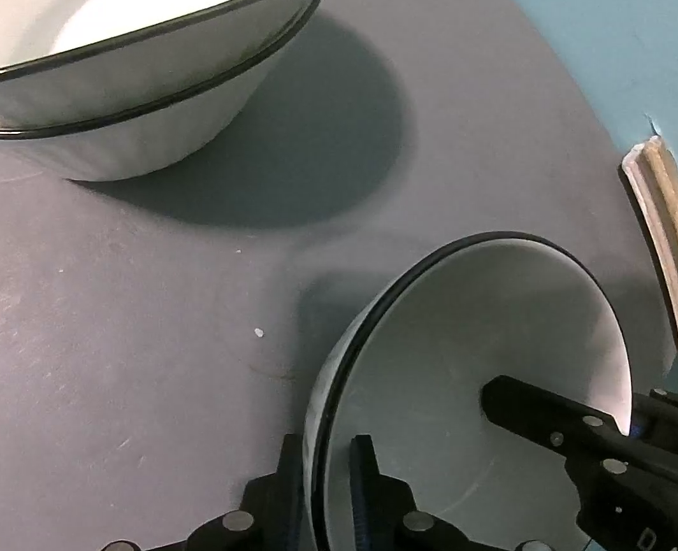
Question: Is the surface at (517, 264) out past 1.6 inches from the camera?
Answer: Yes.

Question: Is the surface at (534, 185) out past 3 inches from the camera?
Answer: Yes.

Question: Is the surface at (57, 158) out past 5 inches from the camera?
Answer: No.

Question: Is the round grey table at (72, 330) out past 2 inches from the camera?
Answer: Yes.

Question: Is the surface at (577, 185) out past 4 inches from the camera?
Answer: Yes.

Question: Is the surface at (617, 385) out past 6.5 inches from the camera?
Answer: No.

